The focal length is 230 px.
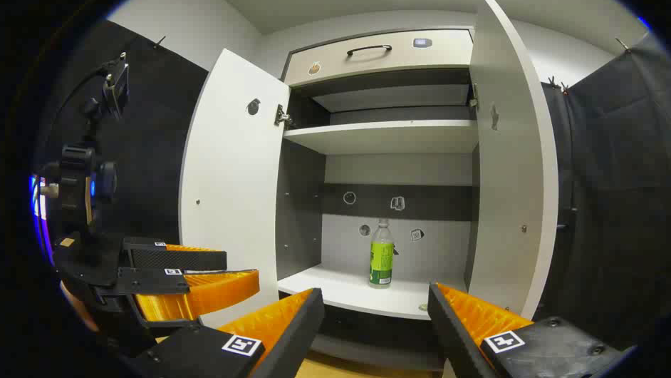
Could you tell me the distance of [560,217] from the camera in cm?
65.4

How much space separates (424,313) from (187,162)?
22.60 inches

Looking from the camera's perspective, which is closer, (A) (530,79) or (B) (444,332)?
(B) (444,332)

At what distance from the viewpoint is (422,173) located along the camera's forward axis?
0.635 meters

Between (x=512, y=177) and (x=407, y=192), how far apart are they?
0.456 metres

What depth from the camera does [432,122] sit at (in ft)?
1.362

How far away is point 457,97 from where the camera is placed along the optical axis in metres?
0.557

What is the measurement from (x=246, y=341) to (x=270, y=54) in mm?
2257

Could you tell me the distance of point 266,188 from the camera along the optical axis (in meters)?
0.525

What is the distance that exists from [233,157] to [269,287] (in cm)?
36.6

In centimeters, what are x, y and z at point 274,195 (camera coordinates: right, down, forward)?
(-15.2, 1.7, 55.3)

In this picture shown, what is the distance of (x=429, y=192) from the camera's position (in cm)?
62.2

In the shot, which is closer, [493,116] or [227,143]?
[493,116]

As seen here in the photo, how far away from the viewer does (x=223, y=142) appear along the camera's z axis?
0.405 meters

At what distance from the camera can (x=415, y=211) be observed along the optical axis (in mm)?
636

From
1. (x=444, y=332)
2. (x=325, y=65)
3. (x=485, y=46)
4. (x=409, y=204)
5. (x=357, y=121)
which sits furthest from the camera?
(x=357, y=121)

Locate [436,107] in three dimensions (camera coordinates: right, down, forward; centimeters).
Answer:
(32.7, -31.2, 66.0)
